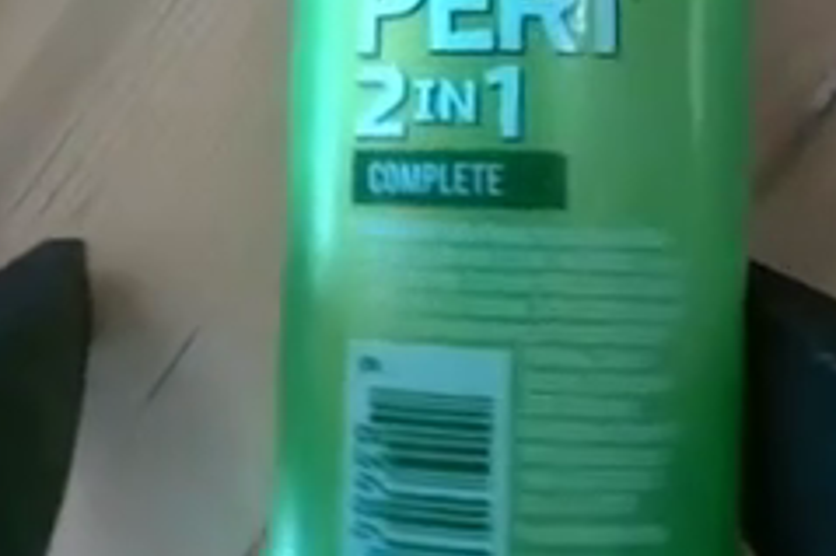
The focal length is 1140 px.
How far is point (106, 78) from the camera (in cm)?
10.1
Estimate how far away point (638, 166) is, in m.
0.08
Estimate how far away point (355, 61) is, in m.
0.08
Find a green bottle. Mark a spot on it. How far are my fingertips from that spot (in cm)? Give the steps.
Where the fingertips would meet: pixel (392, 322), depth ~ 11.0 cm
Green bottle: pixel (501, 554), depth ~ 7.9 cm
Forward = object depth - fingertip depth = 7.9 - 11.0 = -3.1 cm
Right of the fingertips ~ 0.5 cm
Down from the fingertips ~ 1.1 cm
Total distance = sqrt(forward**2 + right**2 + down**2) = sqrt((-3.1)**2 + 0.5**2 + 1.1**2) = 3.3 cm
